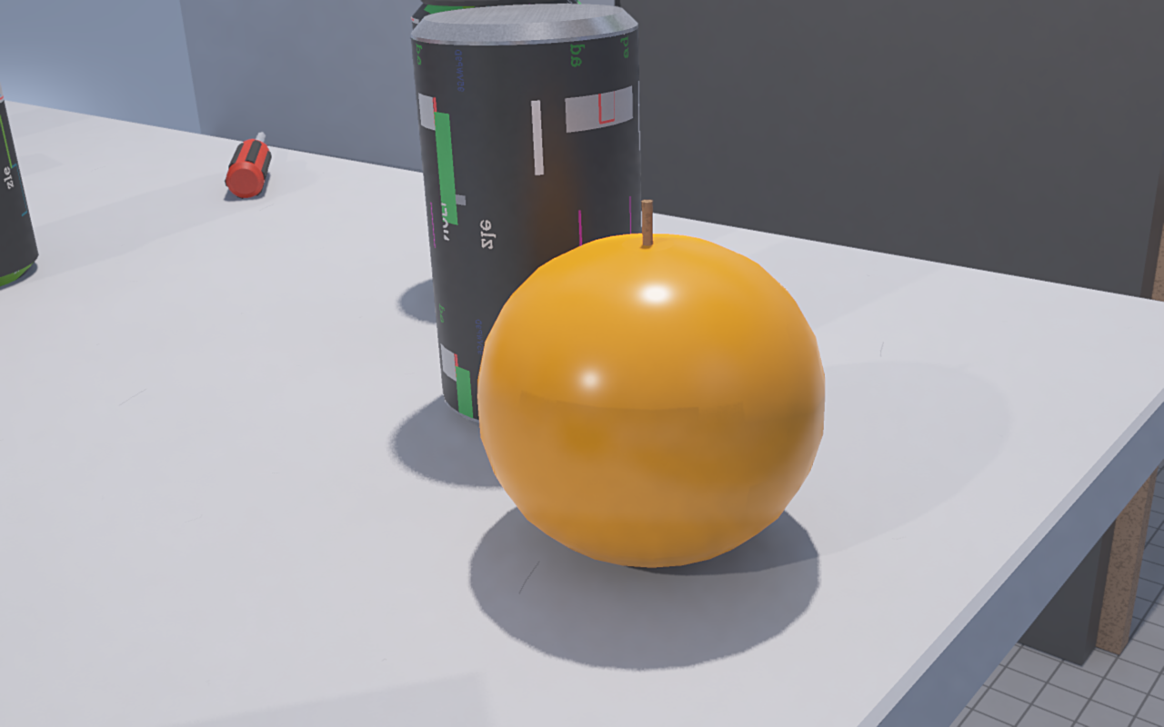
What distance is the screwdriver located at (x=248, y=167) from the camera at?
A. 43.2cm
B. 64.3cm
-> B.
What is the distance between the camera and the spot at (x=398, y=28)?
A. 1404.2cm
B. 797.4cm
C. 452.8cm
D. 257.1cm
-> C.
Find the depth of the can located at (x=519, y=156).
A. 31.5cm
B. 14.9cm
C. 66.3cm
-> A.
